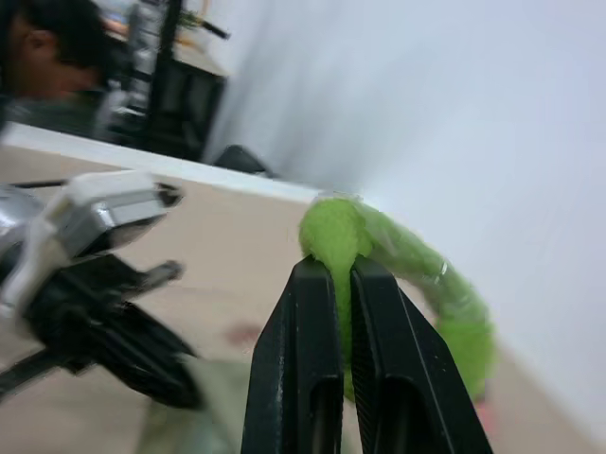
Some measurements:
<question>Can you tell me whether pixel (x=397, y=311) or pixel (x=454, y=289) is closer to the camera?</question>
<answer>Pixel (x=397, y=311)</answer>
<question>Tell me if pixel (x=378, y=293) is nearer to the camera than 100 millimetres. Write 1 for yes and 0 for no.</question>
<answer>1</answer>
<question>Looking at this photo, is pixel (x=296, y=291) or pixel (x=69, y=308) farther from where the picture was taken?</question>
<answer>Pixel (x=69, y=308)</answer>
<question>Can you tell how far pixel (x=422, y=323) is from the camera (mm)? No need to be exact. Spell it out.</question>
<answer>Sixty-nine millimetres</answer>
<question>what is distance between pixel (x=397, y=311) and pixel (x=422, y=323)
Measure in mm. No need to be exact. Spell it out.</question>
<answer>Five millimetres</answer>
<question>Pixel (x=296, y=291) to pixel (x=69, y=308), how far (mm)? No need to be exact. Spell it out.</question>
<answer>One hundred fifty-eight millimetres</answer>
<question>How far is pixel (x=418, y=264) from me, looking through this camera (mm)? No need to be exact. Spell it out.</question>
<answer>One hundred fourteen millimetres</answer>
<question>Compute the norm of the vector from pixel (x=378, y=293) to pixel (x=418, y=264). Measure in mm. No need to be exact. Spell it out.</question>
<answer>Forty-six millimetres</answer>
